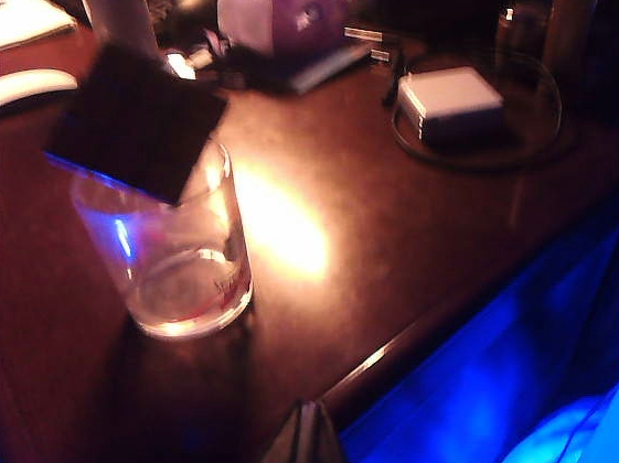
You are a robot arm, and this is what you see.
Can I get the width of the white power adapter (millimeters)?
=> A gripper closing on the white power adapter needs an opening of about 88 millimetres.
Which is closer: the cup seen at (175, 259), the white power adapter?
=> Of the cup seen at (175, 259) and the white power adapter, the camera is closer to the cup.
